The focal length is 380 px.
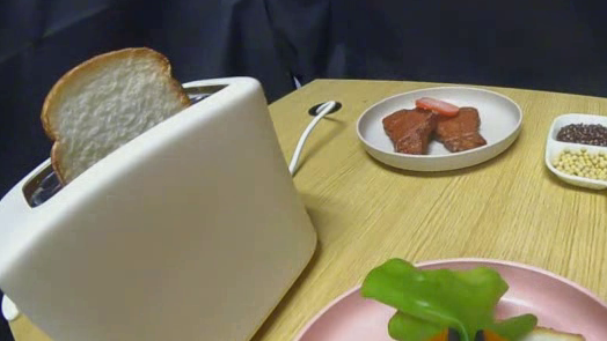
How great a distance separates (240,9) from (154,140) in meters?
0.835

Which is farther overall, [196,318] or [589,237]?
[589,237]

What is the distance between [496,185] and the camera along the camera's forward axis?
1.102 ft

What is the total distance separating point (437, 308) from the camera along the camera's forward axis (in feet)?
0.463

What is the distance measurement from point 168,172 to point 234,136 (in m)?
0.050

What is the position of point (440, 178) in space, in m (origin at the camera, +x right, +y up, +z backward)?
(0.140, -0.009, -0.371)

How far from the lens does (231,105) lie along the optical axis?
220mm

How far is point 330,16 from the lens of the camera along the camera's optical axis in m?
0.924

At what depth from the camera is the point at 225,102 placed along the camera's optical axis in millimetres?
219

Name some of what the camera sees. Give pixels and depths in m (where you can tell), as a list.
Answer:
- white toaster (165,250): 0.190 m
- leafy greens (443,297)

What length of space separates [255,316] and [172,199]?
0.112m

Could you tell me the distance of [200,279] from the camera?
21.0 cm

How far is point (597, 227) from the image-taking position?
24.3 cm

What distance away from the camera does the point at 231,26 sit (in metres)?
0.893

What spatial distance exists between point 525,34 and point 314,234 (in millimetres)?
576

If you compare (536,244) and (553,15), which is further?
(553,15)

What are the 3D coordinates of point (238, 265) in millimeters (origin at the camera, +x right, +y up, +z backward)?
(-45, -66, -234)
